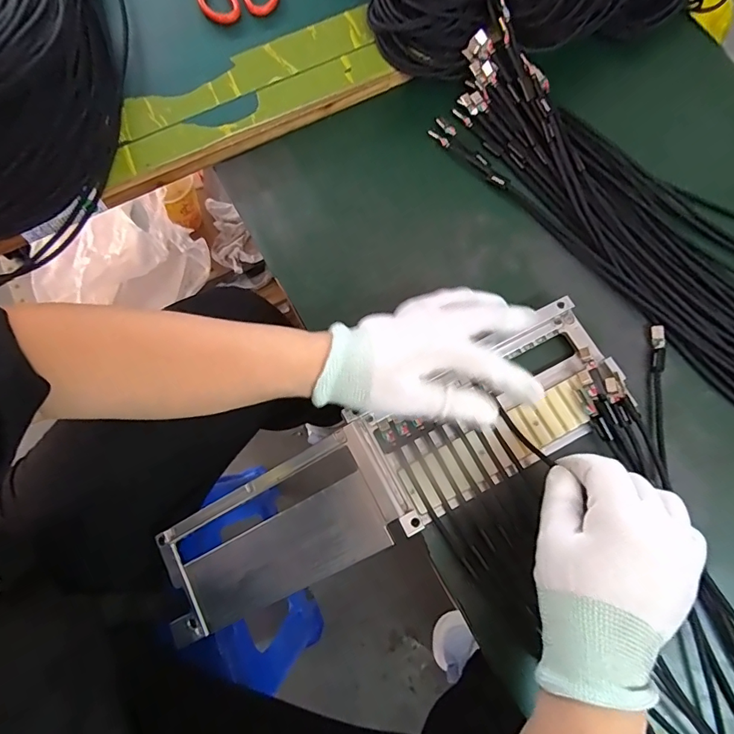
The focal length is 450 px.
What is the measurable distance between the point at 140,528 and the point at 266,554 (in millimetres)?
137

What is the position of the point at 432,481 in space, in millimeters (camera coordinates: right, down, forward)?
(46, 83, 332)

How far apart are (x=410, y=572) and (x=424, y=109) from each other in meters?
0.985

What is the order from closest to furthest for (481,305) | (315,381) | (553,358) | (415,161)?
(315,381), (481,305), (553,358), (415,161)

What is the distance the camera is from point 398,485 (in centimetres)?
32.9

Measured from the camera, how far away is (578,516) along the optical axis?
0.281m

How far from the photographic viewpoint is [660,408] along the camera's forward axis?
1.205 feet

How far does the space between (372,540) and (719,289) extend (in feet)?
1.142

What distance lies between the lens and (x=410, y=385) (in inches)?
11.32

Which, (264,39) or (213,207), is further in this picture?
(213,207)

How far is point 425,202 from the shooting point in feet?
1.319

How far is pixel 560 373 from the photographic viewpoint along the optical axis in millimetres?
365

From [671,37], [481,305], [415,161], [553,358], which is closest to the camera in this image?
[481,305]

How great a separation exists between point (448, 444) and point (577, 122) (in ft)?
1.080

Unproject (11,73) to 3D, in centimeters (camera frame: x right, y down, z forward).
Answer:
(-24.7, -20.3, 30.0)

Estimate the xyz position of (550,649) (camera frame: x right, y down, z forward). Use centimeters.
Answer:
(9.7, 15.1, 25.0)

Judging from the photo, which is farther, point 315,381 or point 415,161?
point 415,161

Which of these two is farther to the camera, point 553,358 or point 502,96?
point 502,96

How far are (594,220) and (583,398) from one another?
159mm

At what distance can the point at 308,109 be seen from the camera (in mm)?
411

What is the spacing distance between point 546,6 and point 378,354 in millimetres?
332

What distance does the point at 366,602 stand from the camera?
1.096 m

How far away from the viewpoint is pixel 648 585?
0.249 metres
